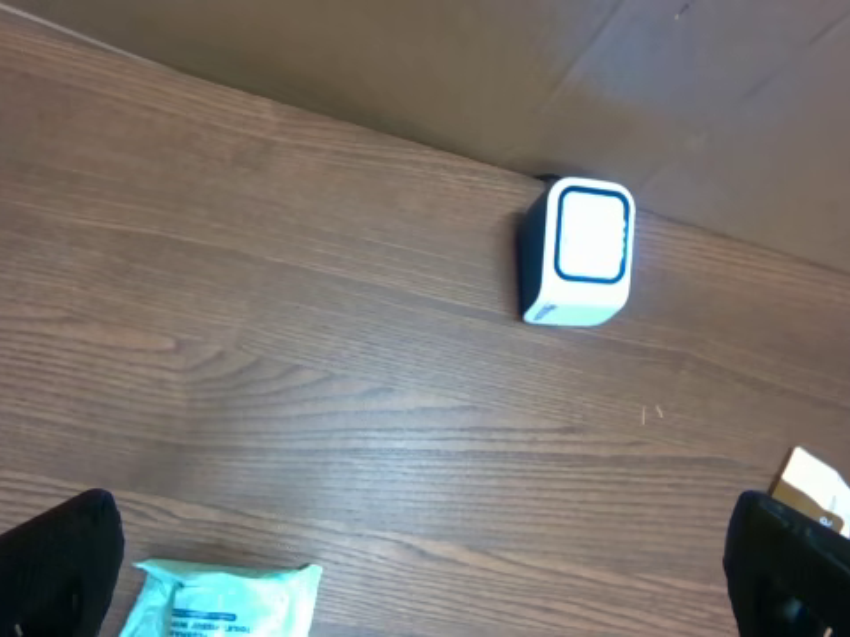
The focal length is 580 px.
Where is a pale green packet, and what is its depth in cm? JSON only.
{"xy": [202, 600], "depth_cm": 40.3}
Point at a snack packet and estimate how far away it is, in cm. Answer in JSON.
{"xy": [811, 489], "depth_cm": 58.1}
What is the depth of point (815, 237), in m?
0.647
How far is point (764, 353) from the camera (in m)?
0.633
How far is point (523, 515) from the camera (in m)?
0.508
